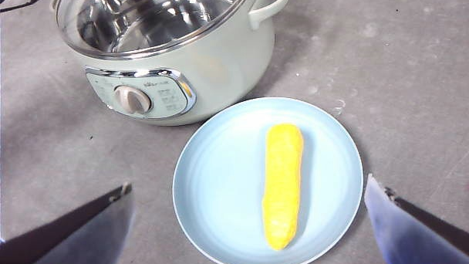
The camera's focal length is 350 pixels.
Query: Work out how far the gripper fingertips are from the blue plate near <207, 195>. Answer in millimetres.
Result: 254 mm away.
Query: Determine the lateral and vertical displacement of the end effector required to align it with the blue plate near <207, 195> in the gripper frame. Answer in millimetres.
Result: You'd move 48 mm left and 135 mm down.
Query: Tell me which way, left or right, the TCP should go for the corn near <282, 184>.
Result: Hmm, right.
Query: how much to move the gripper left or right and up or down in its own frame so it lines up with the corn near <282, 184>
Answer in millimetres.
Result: Shift 29 mm right and 104 mm down.
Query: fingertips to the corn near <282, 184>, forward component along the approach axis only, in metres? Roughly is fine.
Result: Around 0.18 m to go.
